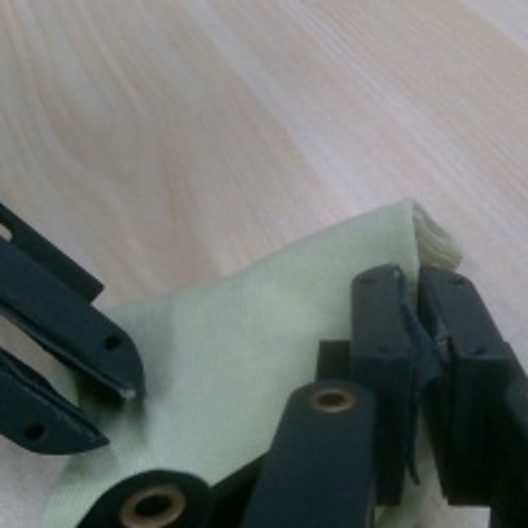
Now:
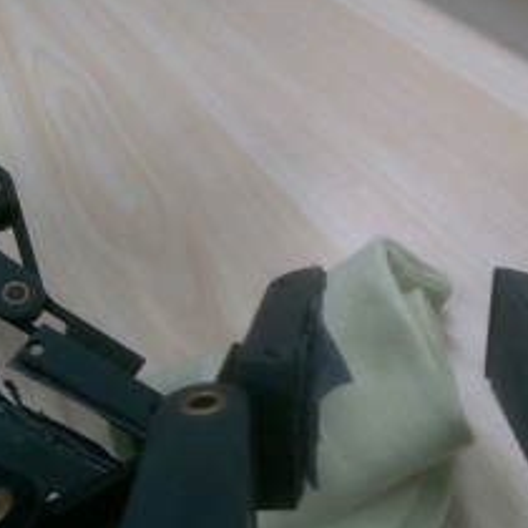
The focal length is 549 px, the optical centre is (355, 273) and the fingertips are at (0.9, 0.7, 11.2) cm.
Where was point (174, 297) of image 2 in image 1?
[143, 226]
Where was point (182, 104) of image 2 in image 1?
[169, 12]
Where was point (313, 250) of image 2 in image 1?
[304, 190]
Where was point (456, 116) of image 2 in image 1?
[474, 62]
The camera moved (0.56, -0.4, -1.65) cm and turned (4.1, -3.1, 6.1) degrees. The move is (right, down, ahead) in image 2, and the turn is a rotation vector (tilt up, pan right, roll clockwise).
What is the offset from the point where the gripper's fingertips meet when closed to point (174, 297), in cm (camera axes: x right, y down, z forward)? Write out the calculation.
Same point in image 1: (143, 226)
Lens distortion: small, but the shift is too small to rely on once the turn is undone
Estimated depth ≈ 17.3 cm
Right of the camera = (x − centre x) × depth ÷ focal length = (174 − 355) × 17.3 ÷ 549 = -5.7 cm
Down from the camera = (y − centre y) × depth ÷ focal length = (297 − 273) × 17.3 ÷ 549 = 0.8 cm
From the fingertips = (right, down, depth) − fingertips = (-5.7, 0.8, 17.3) − (0.9, 0.7, 11.2) = (-6.6, 0.1, 6.1) cm
Would the fingertips close on that exact spot? no
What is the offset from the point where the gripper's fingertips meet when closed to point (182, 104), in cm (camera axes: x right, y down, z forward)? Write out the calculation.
Same point in image 1: (169, 12)
Lens distortion: small
Without the rotation = (169, 12) rotated by (-4.1, 3.1, -6.1) degrees = (183, 81)
Shift in y = 81 − 104 = -23 px
Pixels from centre = 81 − 273 = -192 px
Depth = (focal length × move down − pixels from centre × move ahead) ÷ shift = (549 × (-0.4) − (-192) × (-1.65)) ÷ (-23) = (-219.6 − 316.8) ÷ (-23) = -536.4 ÷ (-23) = 23.3 cm
Right of the camera = (x − centre x) × depth ÷ focal length = (182 − 355) × 23.3 ÷ 549 = -7.3 cm
Down from the camera = (y − centre y) × depth ÷ focal length = (104 − 273) × 23.3 ÷ 549 = -7.2 cm
From the fingertips = (right, down, depth) − fingertips = (-7.3, -7.2, 23.3) − (0.9, 0.7, 11.2) = (-8.2, -7.9, 12.1) cm
Would the fingertips close on that exact spot? no
